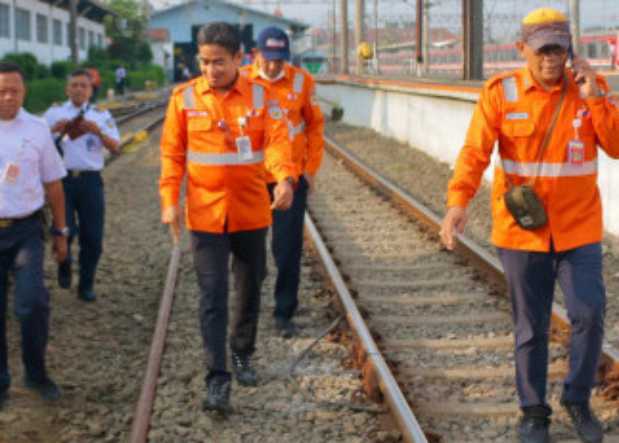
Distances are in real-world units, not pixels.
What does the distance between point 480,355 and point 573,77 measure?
2256 millimetres

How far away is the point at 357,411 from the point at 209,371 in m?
0.81

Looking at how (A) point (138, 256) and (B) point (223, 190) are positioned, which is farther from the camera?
(A) point (138, 256)

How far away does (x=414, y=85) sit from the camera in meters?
19.6

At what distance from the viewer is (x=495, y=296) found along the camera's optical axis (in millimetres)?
8370

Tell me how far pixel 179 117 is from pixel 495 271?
11.7 feet

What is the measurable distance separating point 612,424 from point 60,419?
2.95 m

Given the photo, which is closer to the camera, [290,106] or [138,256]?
[290,106]

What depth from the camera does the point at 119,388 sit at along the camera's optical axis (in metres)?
6.80

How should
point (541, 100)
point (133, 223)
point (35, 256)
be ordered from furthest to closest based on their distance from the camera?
point (133, 223), point (35, 256), point (541, 100)

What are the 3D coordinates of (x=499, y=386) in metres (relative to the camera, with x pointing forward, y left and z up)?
(6.25, -1.03, -0.90)

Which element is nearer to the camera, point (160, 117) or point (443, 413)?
point (443, 413)

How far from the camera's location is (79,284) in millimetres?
9055

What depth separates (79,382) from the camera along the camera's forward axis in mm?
6906

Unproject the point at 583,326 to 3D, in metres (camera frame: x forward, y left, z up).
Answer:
(5.20, -1.24, -0.48)

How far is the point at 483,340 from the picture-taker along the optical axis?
7183 millimetres

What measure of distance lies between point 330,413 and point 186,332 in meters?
2.01

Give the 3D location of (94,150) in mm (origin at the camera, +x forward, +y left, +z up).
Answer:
(9108, 1763, 582)

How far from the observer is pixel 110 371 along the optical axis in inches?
283

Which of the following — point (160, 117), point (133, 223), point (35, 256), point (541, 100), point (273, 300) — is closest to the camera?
point (541, 100)

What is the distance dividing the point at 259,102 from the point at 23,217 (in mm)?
1489

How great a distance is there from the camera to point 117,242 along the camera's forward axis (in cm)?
1175

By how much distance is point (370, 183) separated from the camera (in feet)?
50.6
